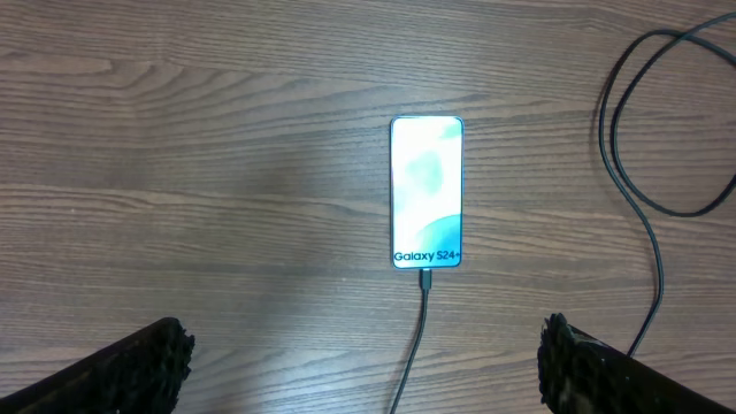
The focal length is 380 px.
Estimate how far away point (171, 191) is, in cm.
37.0
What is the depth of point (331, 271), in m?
0.395
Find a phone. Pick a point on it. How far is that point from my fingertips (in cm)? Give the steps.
Where the fingertips would meet: pixel (365, 339), depth ≈ 9.5 cm
Phone: pixel (426, 136), depth ≈ 38.4 cm
Forward = object depth - fingertip depth = 38.4 - 9.5 = 28.9 cm
Right of the fingertips ≈ 5.9 cm
Down from the fingertips ≈ -10.7 cm
Straight-line distance = √(forward² + right² + down²) = √(28.9² + 5.9² + (-10.7)²) = 31.4 cm
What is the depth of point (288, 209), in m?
0.384
